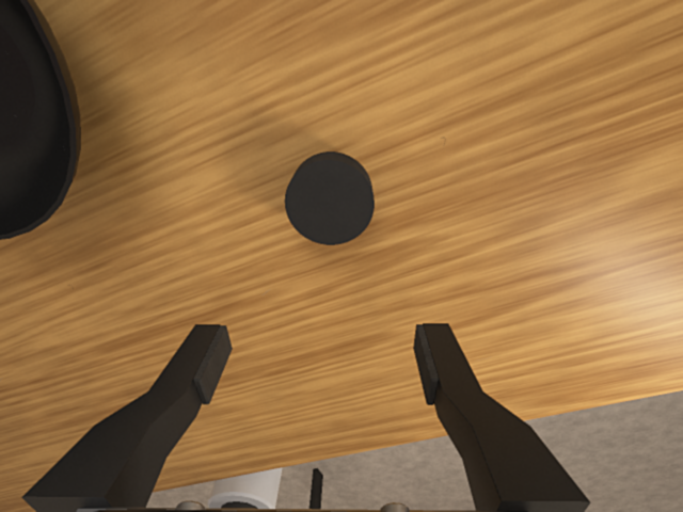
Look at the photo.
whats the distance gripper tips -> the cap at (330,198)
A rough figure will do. about 11 centimetres
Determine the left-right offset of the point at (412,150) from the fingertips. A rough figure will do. right: 5 centimetres
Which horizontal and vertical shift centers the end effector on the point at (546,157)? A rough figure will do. right: 14 centimetres and up: 3 centimetres
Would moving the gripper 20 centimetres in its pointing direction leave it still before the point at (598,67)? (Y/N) N
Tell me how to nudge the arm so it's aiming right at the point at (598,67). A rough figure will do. right: 15 centimetres and up: 8 centimetres
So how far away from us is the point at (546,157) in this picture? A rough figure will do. about 21 centimetres
